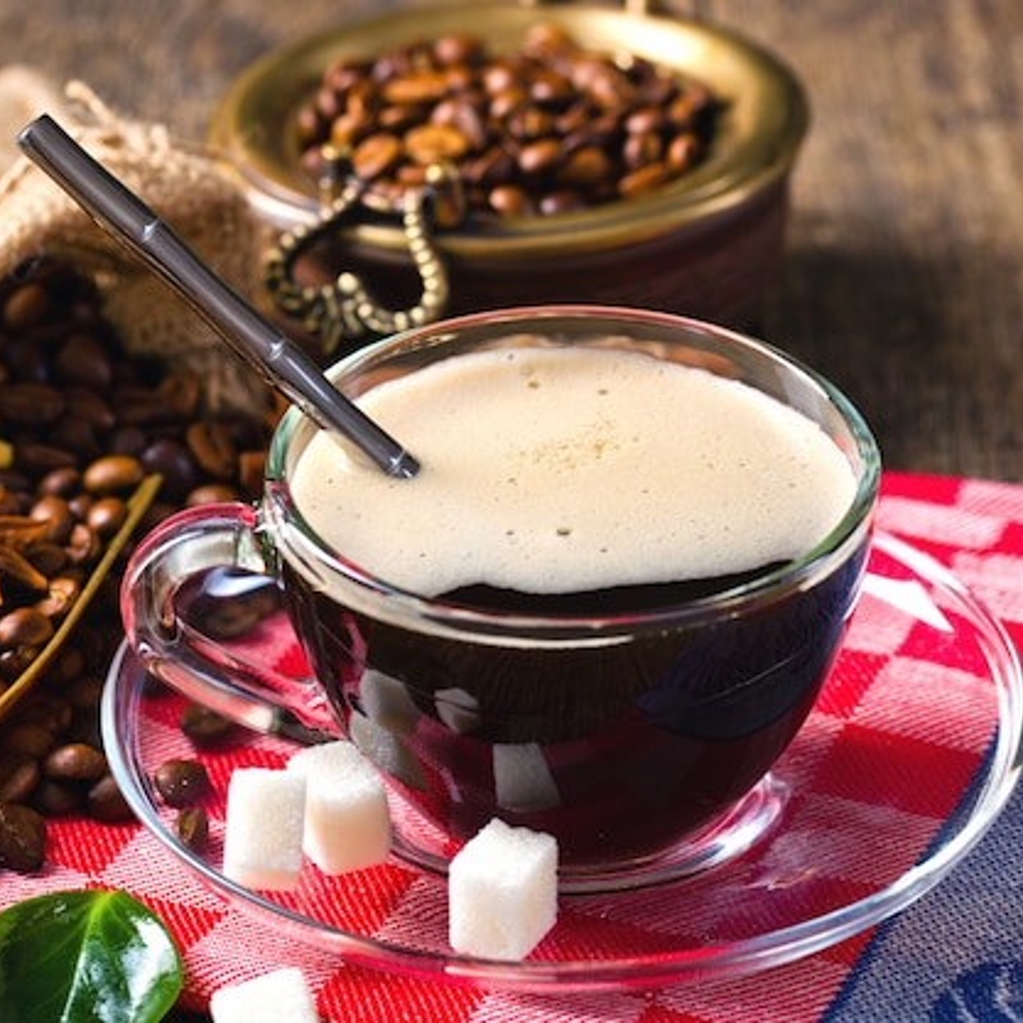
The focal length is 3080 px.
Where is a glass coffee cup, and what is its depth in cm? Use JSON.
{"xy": [536, 631], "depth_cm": 44.4}
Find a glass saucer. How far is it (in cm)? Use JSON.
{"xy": [729, 916], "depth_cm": 46.9}
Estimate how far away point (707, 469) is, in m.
0.477
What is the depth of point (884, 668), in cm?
52.4
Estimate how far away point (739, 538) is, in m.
0.462
